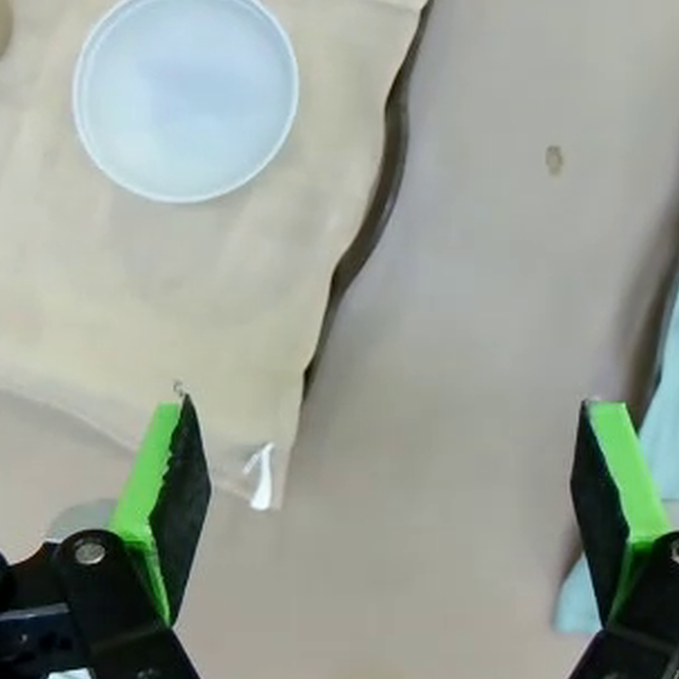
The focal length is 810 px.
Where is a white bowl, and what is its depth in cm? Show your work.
Location: (185, 72)
Edge pixels: (74, 91), (297, 91)
Apparent size = 297 − 74 = 223 px
True size ≈ 11.9 cm
Depth = focal length × true size / apparent size = 810 × 11.9 / 223 = 43.2 cm
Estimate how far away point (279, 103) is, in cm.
42.4
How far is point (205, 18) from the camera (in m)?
0.413
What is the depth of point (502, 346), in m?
0.441
